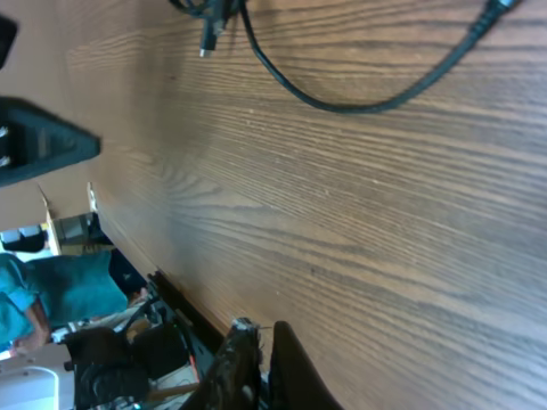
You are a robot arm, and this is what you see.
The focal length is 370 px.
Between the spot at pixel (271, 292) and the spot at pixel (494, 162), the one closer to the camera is the spot at pixel (494, 162).
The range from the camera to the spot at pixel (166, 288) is 580 mm.
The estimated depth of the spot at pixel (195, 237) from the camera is 457 mm.
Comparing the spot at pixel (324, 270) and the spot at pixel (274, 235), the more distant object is the spot at pixel (274, 235).
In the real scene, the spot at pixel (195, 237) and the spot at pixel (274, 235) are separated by 168 mm, point to point.
